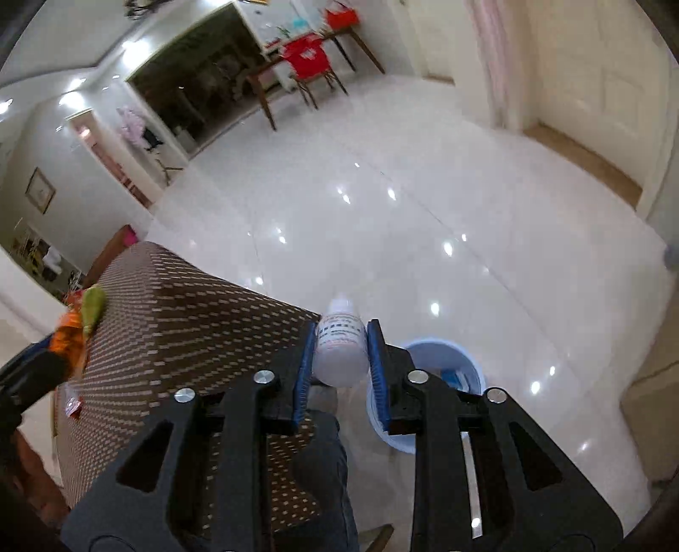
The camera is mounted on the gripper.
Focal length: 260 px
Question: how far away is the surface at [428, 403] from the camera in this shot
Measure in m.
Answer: 0.07m

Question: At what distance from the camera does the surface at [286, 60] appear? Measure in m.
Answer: 1.99m

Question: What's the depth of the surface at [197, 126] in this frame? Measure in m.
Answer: 4.17m

